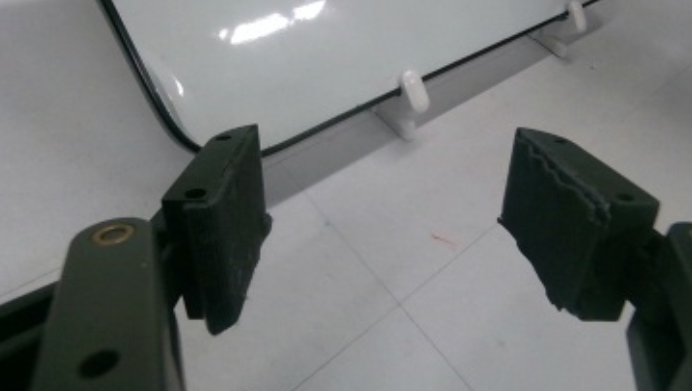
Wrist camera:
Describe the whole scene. Two dark gripper fingers with rough pads reach in from the left and right over a pale surface with thin lines on it. Beyond them is a glossy, light-coloured panel with a dark rim and small white supports along its edge. Bright light reflects off the panel.
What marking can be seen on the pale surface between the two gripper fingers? Thin crossing lines and a small reddish mark
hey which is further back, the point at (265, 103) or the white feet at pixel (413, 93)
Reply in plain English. It's the white feet at pixel (413, 93).
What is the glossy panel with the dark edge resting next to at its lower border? It is next to small white supports that stick up along its edge.
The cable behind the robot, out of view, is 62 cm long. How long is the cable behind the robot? 62 cm
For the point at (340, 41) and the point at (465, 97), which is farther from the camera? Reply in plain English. The point at (465, 97) is deeper.
